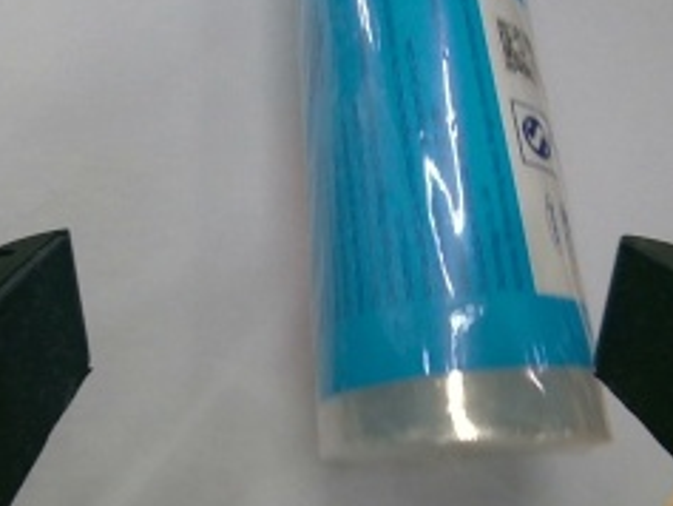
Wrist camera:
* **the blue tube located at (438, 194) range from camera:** 12.6 centimeters
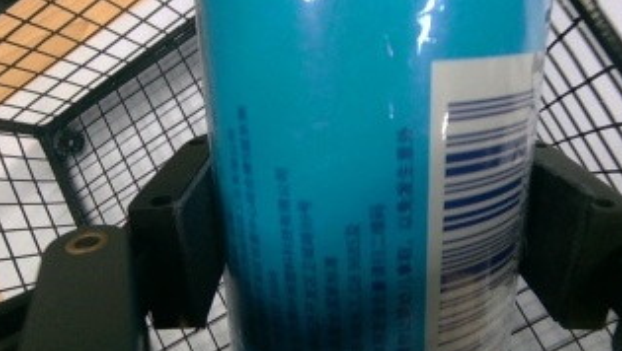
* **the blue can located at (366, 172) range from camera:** 6.0 centimeters
